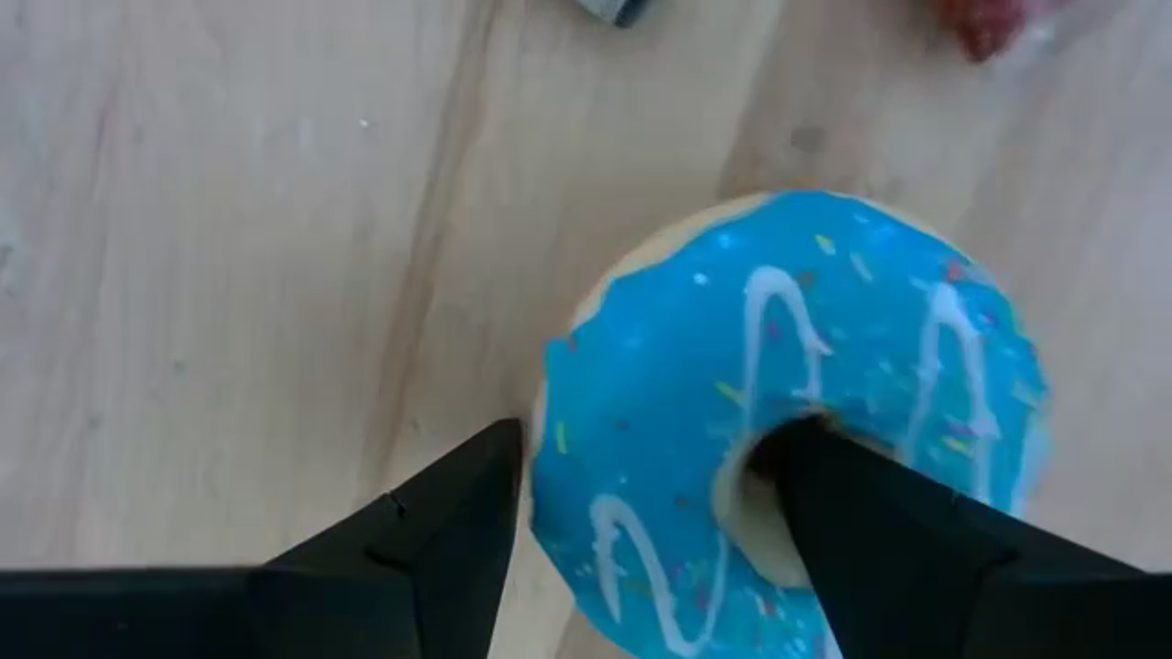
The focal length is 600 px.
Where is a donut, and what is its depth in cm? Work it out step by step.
Position in the image: (792, 308)
Opposite edges: (564, 579), (978, 265)
Span in pixels = sqrt((978 - 564)^2 + (579 - 265)^2) = 520 px
Physical span: about 7.7 cm
Distance = focal length * physical span / span in pixels = 600 * 7.7 / 520 = 8.9 cm
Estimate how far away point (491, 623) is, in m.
0.088
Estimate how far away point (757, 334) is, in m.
0.082
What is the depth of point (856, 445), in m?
0.090
